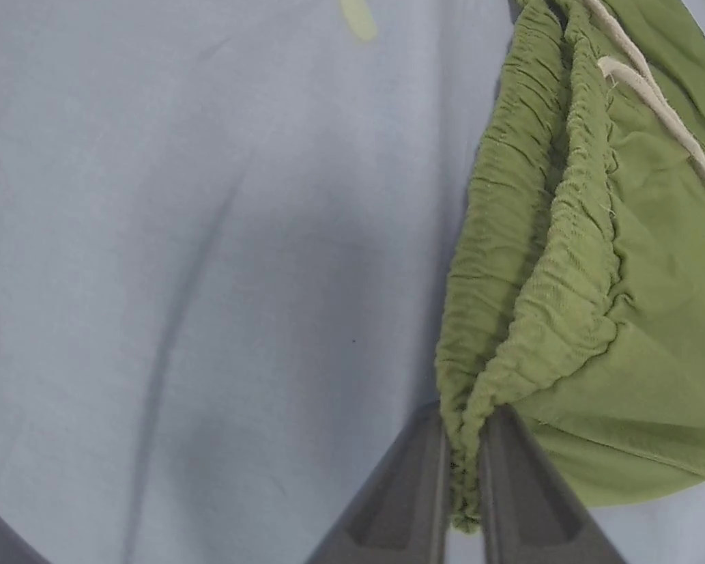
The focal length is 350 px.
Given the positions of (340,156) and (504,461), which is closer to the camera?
(504,461)

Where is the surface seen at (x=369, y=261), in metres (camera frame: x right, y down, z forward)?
(0.004, -0.005, 0.093)

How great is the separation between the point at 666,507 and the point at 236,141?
242 mm

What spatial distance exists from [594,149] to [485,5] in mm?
84

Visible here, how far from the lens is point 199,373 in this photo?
7.9cm

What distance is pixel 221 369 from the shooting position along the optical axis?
0.264 feet

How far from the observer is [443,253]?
0.10 metres

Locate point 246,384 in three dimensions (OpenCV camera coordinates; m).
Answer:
(-0.024, 0.023, 0.082)

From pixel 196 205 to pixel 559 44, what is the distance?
13.1 centimetres

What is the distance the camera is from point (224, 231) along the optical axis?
0.08 m

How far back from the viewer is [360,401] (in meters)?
0.09

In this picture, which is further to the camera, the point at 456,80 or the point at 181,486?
the point at 456,80

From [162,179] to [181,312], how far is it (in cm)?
3.0

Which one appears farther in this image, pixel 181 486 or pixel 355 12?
pixel 355 12

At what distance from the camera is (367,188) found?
94 millimetres

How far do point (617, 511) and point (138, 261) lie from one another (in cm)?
18.9

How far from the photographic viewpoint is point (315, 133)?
90 millimetres

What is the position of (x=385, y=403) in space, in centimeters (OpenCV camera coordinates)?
(0.7, 3.1, 9.1)

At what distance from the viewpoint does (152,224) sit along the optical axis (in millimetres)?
78

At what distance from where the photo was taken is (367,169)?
0.309 ft

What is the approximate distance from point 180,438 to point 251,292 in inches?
1.44
